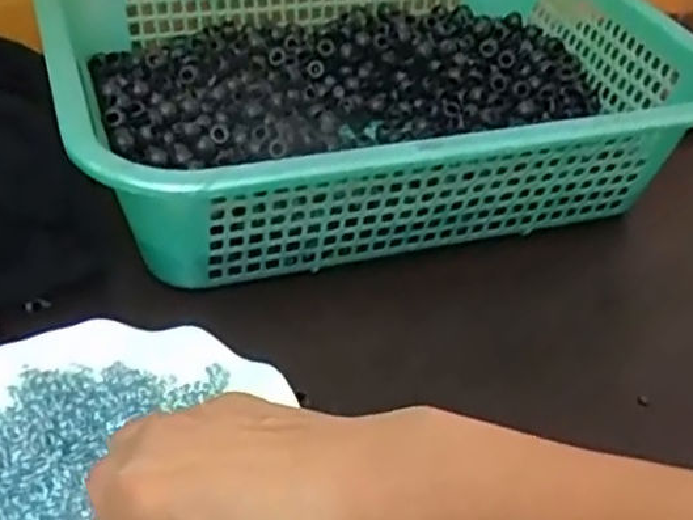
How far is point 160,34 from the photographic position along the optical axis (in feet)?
2.02

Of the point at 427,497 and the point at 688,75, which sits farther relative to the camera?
the point at 688,75

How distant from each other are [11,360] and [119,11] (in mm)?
302

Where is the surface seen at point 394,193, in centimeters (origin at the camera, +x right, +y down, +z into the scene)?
(2.6, -3.5, 45.0)

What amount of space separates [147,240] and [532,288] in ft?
0.82

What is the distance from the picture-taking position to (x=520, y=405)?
53.1 centimetres

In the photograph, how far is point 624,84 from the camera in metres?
0.58

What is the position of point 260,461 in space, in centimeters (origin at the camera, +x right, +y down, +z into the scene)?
(-2.8, 6.5, 26.6)

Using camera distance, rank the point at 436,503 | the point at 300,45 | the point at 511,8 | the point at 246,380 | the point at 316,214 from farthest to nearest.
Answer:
the point at 511,8 → the point at 300,45 → the point at 316,214 → the point at 246,380 → the point at 436,503

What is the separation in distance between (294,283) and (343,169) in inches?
3.77

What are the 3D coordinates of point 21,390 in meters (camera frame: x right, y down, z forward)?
(-0.151, 0.061, 0.381)

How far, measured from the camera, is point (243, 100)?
559 mm

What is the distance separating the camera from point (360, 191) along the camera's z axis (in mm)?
440

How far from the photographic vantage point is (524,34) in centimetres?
64.4

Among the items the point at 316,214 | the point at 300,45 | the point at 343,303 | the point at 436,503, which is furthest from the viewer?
the point at 300,45

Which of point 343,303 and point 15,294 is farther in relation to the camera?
point 343,303

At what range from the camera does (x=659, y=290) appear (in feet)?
1.87

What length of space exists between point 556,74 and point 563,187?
5.15 inches

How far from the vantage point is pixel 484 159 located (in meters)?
0.46

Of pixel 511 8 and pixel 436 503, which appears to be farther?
pixel 511 8

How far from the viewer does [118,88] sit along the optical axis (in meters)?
0.54

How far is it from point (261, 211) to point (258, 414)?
6.04 inches

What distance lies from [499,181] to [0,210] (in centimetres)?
27.1
